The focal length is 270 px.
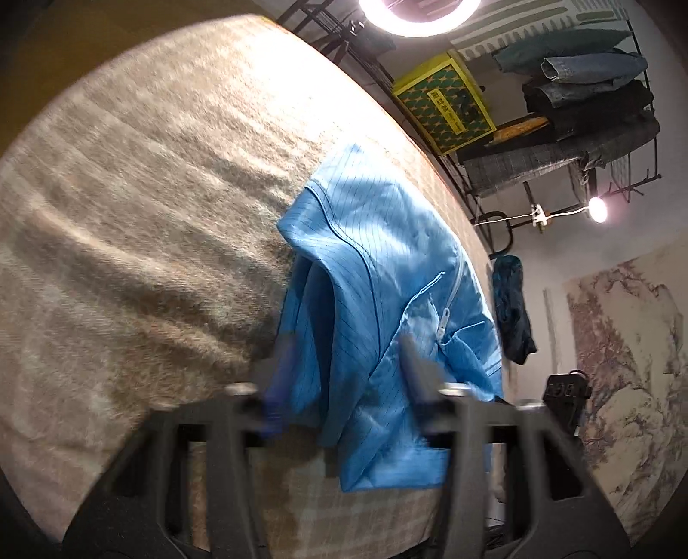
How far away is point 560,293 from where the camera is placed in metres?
1.197

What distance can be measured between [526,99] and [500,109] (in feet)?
0.523

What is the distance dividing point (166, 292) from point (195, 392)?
0.060 metres

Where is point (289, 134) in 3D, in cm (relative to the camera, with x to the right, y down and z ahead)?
(-5.6, -13.7, 23.1)

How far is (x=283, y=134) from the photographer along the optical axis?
0.225 metres

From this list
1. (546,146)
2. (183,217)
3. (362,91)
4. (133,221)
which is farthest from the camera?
(546,146)

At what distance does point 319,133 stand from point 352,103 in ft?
0.450

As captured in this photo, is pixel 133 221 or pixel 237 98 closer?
pixel 133 221

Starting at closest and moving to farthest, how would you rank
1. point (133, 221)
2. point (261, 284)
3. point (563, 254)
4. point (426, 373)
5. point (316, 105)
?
point (426, 373)
point (133, 221)
point (261, 284)
point (316, 105)
point (563, 254)

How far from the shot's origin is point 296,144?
235 mm

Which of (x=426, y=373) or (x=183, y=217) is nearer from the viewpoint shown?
(x=426, y=373)

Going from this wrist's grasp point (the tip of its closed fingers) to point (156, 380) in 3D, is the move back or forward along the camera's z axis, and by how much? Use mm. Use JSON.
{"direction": "back", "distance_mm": 23}

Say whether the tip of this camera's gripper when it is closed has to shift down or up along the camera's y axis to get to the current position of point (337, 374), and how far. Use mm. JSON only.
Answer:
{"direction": "down", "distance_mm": 24}

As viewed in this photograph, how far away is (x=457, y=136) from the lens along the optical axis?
2.878 ft

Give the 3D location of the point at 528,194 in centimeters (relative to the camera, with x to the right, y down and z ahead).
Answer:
(91.7, -39.3, 105.1)

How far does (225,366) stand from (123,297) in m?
0.074

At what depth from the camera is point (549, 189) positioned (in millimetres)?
1282

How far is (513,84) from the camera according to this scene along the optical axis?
79.1 centimetres

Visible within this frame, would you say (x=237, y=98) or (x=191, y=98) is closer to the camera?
(x=191, y=98)

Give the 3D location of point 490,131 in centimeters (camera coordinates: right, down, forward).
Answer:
(57.2, -56.0, 81.8)

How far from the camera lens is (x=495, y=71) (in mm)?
762

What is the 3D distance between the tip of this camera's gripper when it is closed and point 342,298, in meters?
0.027

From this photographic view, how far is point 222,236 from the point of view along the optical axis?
160mm

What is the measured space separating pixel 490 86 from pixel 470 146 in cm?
35.4

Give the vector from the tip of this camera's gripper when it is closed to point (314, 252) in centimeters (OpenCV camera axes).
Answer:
(-1.8, -4.6, 1.7)

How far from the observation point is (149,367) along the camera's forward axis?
0.351 ft

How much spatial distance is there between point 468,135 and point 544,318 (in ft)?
3.695
